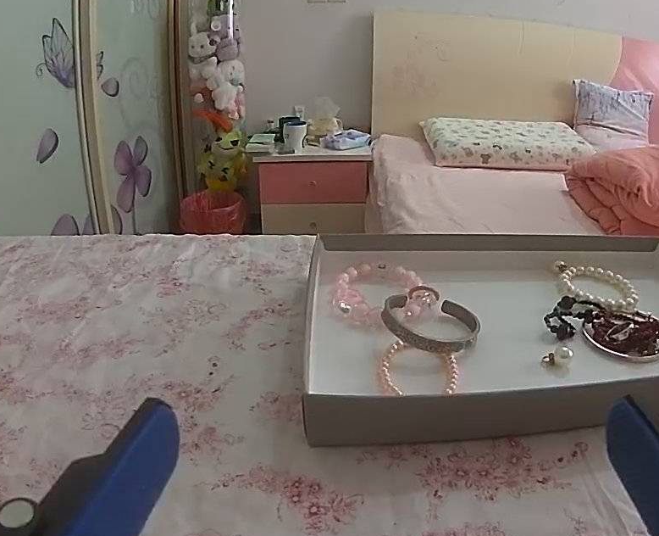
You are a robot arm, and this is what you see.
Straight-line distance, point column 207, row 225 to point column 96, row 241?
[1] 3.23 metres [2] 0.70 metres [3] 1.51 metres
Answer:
3
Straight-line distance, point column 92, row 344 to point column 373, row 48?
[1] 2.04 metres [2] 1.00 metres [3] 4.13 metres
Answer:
1
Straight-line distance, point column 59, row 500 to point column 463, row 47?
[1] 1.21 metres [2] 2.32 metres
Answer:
2
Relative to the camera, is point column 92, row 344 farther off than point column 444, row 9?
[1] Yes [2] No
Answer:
2
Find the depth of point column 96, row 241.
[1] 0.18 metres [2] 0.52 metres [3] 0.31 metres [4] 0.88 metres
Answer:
2
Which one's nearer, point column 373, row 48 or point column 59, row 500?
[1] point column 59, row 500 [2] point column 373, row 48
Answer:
1
